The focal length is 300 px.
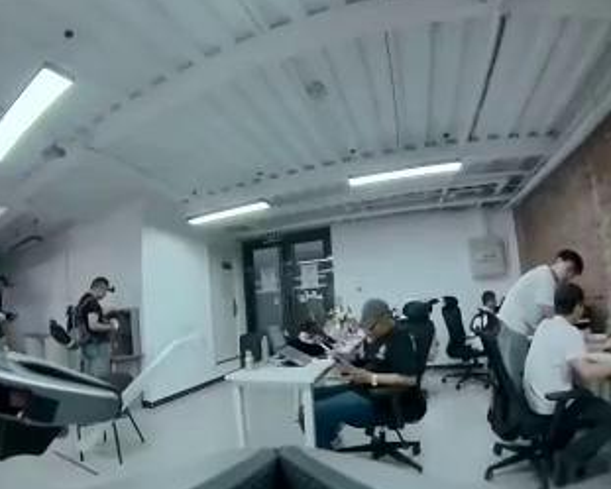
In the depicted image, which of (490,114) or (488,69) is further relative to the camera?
(490,114)

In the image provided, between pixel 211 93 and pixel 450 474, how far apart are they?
327.5 centimetres

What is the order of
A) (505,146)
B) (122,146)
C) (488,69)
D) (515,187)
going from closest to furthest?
(488,69) < (122,146) < (505,146) < (515,187)

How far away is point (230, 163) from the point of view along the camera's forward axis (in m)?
3.40

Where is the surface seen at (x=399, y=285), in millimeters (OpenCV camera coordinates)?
(1552, 644, 4769)

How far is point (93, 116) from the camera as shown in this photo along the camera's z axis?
6.953ft

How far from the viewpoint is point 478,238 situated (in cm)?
461.6

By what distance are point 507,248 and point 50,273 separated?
24.380 ft

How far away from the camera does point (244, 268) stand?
5337mm

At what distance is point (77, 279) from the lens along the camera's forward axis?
359.0 centimetres

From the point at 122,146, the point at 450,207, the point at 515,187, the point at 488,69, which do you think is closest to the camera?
the point at 488,69

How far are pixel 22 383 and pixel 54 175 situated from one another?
3.34 metres

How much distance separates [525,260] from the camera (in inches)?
157.55

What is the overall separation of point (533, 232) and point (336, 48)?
357.2cm

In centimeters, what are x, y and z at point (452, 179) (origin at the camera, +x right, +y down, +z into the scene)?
(202.6, -93.5, 399.3)

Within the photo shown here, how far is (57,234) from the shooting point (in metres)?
3.93

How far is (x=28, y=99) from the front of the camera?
49.91 inches

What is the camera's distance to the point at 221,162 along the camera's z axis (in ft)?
10.93

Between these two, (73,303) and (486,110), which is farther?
(73,303)

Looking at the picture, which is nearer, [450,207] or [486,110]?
[486,110]

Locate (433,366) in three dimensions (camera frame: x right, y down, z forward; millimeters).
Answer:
(2093, 1880, 4345)

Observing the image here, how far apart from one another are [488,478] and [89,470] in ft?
9.25

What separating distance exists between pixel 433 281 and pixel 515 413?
11.066 ft
